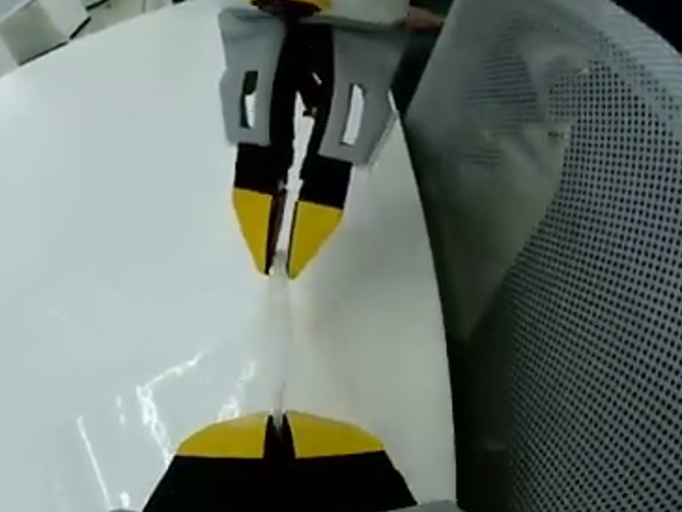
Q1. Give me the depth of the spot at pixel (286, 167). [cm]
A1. 18.7 centimetres

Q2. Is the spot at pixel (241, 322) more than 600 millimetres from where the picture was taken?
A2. no

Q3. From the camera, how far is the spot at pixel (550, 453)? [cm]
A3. 15.2 centimetres

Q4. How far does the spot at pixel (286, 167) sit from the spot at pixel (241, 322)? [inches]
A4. 4.2 inches

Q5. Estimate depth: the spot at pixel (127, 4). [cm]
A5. 339.1 centimetres

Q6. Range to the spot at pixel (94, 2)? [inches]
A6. 137.5 inches

